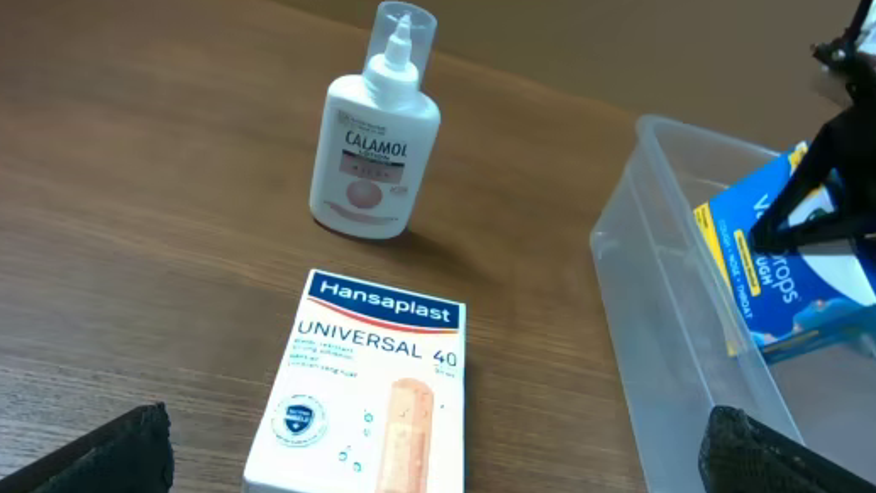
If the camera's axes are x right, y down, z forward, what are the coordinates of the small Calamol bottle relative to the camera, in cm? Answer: (-3.1, -6.4, 28.7)
